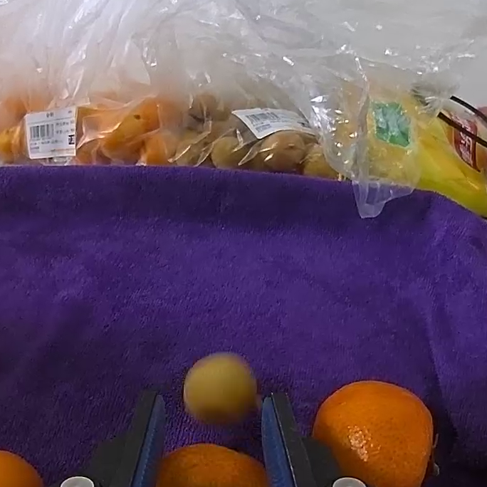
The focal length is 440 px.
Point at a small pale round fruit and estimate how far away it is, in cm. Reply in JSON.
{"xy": [222, 382], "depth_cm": 14.3}
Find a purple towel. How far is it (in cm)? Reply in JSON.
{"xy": [75, 289], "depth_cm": 21.0}
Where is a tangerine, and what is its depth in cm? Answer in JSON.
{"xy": [376, 427], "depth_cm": 11.3}
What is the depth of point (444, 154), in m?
0.250
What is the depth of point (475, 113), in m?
0.298
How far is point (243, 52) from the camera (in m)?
0.219
